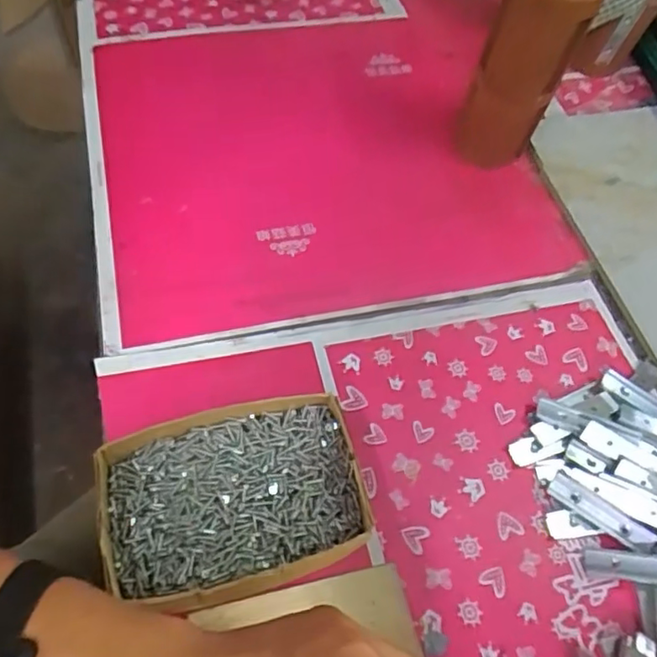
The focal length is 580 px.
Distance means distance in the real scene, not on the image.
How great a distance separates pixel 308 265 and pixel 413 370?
0.456 feet

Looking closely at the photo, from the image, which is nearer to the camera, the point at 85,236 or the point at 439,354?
the point at 439,354

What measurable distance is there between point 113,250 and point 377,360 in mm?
270

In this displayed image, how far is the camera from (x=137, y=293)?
20.29 inches

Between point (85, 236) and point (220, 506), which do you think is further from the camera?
point (85, 236)

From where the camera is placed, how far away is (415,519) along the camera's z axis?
44.9cm

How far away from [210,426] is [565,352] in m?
0.316

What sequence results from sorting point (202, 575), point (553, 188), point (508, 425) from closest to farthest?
point (202, 575) < point (508, 425) < point (553, 188)

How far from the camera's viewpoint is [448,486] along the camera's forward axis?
0.463m

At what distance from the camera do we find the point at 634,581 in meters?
0.435

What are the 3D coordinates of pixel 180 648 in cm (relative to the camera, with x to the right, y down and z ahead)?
(-7.1, 15.0, 28.2)

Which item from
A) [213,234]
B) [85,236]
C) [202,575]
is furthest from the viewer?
[85,236]

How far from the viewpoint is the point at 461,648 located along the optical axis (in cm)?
41.2

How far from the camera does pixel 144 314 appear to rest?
0.507 m

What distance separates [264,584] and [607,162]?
0.544 meters

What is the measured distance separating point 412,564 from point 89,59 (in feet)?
2.051

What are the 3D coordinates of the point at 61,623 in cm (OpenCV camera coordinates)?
(-12.6, 13.9, 27.7)

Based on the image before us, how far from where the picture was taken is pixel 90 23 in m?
0.675

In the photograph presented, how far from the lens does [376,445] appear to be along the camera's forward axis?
47.4cm

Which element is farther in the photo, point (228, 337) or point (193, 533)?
point (228, 337)

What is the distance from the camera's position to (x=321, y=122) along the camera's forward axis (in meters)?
0.631

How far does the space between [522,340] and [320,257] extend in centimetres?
19.8

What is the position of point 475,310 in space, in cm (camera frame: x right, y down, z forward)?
(13.3, -1.8, 54.0)
